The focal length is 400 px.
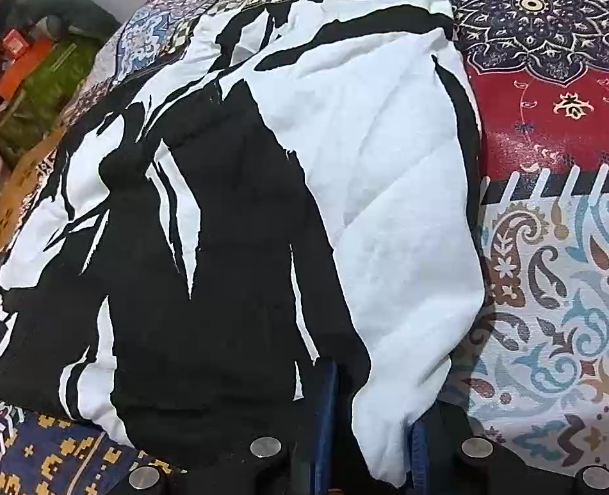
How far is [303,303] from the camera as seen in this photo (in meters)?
0.125

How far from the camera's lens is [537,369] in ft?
0.327

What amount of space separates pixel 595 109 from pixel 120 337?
0.207 m

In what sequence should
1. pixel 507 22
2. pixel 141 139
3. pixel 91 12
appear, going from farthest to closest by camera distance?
1. pixel 91 12
2. pixel 141 139
3. pixel 507 22

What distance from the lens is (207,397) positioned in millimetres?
127

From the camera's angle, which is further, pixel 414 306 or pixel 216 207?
pixel 216 207

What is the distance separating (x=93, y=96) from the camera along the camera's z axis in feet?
1.987

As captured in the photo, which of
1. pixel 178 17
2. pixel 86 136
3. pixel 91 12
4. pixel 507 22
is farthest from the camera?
pixel 91 12

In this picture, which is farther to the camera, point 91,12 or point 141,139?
point 91,12

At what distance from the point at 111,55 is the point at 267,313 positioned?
726 millimetres

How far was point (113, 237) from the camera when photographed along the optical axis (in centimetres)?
20.7

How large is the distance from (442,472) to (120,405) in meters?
0.119

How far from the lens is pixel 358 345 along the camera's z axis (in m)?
0.104

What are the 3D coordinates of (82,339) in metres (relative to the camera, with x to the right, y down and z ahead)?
(-0.110, 0.041, 0.167)

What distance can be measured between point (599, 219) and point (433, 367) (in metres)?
0.070

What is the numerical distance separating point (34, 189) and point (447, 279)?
0.679m

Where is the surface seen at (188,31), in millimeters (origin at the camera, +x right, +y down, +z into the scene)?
(-171, -300, 479)

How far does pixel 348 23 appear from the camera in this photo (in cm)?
15.4

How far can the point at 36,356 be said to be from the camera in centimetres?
17.1

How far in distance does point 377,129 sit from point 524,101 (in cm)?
5.6

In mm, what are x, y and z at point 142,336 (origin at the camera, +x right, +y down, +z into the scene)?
(-68, 35, 151)

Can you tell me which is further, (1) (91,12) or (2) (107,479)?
(1) (91,12)

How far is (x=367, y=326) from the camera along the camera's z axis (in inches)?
4.07
